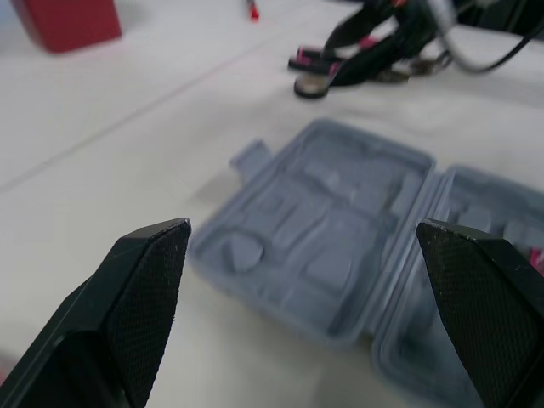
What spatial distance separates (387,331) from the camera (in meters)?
0.184

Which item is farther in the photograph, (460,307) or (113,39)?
(113,39)

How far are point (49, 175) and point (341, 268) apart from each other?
26.2 centimetres

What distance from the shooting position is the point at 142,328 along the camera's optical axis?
6.8 cm

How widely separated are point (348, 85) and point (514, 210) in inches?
7.02

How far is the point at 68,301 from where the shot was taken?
0.199ft

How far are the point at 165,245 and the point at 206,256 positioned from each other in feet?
0.470

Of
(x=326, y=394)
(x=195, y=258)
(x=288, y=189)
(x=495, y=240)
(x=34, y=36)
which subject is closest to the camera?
(x=495, y=240)

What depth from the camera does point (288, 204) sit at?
26.0cm

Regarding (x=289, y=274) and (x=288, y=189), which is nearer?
(x=289, y=274)

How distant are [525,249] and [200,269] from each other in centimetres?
22.2

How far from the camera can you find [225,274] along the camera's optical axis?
21.4 centimetres

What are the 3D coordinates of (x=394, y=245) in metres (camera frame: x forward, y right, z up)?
(0.229, 0.084, -0.027)

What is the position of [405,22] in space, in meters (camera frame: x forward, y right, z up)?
(0.297, 0.119, 0.164)

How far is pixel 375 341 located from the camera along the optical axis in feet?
0.587

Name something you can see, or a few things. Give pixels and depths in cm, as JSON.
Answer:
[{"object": "case", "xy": [340, 246], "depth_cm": 23.5}]

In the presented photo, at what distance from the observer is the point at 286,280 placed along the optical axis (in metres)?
0.216

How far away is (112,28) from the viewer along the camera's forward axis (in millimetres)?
488
